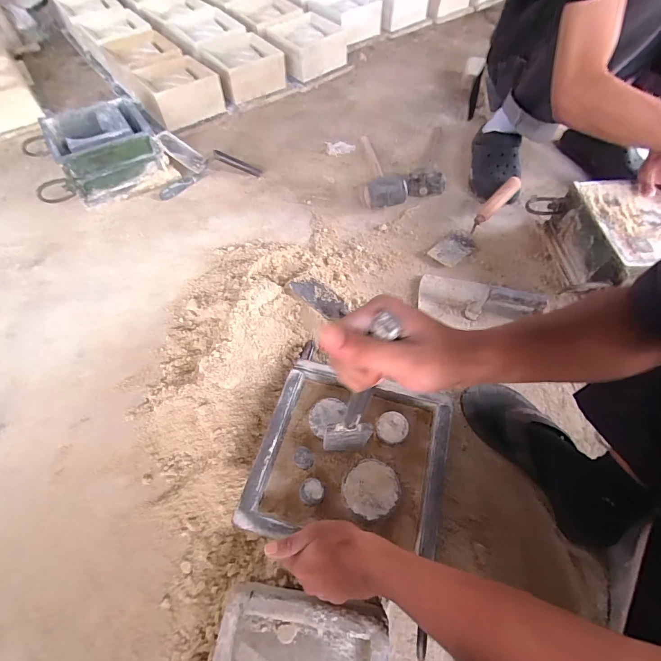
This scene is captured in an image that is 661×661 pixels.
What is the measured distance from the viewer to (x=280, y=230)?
2.826 feet

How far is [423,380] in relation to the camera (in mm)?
242

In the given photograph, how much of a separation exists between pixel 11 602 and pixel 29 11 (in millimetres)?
1714

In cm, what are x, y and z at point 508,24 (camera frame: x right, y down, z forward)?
(43.8, -75.4, 87.6)

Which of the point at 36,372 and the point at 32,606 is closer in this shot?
the point at 32,606

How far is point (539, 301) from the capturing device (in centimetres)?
65.5

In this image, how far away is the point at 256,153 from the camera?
992 mm

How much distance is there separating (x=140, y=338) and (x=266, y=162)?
0.594 metres

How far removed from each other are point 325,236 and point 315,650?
74.6cm

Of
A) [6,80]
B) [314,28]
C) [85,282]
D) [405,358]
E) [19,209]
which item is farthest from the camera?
[314,28]

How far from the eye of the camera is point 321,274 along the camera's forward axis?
76.3 centimetres

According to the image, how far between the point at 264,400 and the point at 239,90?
1000mm

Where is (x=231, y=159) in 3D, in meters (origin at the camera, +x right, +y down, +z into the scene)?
(-0.253, -0.438, 0.911)

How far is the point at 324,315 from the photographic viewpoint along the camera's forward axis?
0.686 metres

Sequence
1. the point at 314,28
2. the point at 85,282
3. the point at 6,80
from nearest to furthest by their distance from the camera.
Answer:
the point at 85,282 < the point at 6,80 < the point at 314,28

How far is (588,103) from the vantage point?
63.0cm

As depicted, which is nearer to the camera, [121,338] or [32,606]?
[32,606]

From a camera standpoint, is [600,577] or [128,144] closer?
[600,577]

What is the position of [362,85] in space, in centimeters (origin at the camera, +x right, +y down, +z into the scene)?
(10.7, -81.6, 118.4)

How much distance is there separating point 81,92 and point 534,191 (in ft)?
4.480

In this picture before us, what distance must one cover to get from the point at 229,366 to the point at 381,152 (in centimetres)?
77.3

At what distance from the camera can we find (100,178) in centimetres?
82.1

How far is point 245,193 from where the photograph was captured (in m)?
0.912
